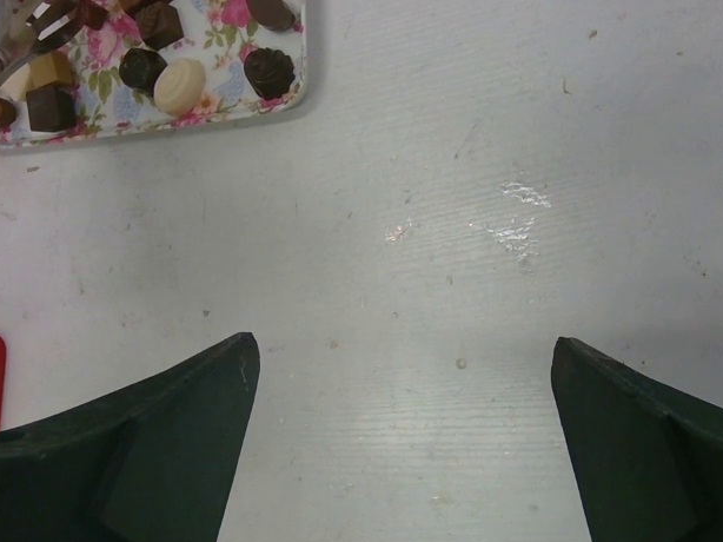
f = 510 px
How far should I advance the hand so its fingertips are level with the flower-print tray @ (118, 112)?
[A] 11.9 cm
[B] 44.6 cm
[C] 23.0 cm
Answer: [C] 23.0 cm
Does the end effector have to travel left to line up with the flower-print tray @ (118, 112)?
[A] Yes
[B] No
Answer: [A] Yes
